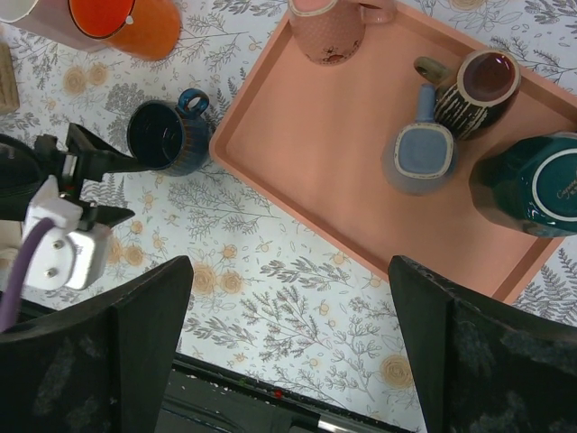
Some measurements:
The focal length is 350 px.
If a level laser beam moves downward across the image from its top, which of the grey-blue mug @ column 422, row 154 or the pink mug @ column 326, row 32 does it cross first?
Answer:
the pink mug
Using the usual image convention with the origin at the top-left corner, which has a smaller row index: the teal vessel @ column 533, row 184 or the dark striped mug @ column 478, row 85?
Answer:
the dark striped mug
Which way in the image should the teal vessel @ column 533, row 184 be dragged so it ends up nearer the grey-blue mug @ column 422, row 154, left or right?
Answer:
left
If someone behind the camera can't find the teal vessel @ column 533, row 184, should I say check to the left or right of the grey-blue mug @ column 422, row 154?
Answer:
right
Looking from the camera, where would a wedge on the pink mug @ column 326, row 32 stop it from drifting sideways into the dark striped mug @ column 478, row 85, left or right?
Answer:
right
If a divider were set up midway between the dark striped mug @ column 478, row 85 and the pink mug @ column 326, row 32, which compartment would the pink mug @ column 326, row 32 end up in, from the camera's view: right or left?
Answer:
left
